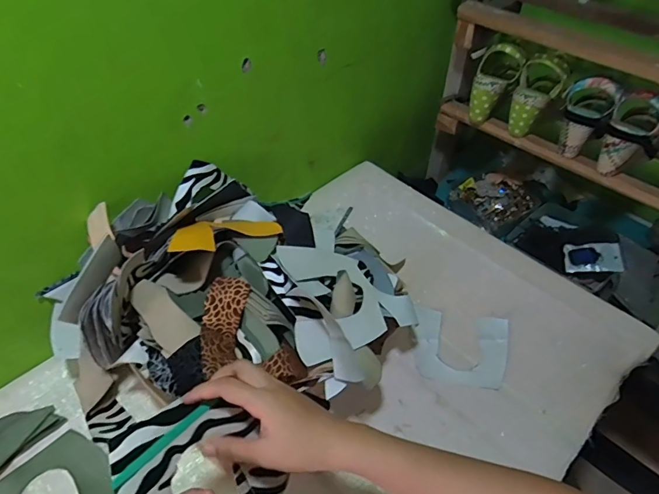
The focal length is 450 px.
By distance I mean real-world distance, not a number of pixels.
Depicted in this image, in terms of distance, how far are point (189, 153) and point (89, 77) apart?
168 millimetres

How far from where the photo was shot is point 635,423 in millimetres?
1017

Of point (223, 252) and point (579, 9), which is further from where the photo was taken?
point (579, 9)

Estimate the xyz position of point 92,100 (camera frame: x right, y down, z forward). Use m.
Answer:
(-0.271, -0.168, 0.518)

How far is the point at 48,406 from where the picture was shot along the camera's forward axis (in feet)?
1.966

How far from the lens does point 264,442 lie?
361 millimetres

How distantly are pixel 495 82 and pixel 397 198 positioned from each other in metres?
0.273

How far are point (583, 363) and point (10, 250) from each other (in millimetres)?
788

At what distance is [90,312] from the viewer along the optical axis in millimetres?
488

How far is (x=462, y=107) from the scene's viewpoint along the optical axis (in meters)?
0.927

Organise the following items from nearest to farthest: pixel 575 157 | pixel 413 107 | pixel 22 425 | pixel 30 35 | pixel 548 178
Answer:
pixel 30 35, pixel 22 425, pixel 575 157, pixel 413 107, pixel 548 178

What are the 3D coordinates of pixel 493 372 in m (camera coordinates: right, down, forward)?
(0.239, 0.182, 0.657)

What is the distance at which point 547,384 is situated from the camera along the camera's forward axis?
646 mm

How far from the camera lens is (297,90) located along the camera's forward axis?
2.419 feet

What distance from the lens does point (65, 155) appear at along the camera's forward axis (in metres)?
0.527

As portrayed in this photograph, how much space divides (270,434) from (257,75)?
0.507 meters

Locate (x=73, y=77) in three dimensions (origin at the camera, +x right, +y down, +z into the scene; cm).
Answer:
(-27.8, -18.5, 49.2)

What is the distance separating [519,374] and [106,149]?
0.638 metres

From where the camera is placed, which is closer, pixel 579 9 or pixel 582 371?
pixel 582 371

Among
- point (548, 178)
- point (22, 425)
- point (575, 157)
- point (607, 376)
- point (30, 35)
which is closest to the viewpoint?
point (30, 35)

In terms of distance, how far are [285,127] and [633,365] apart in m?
0.646

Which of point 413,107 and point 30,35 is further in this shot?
point 413,107

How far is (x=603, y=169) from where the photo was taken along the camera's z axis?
2.543 ft
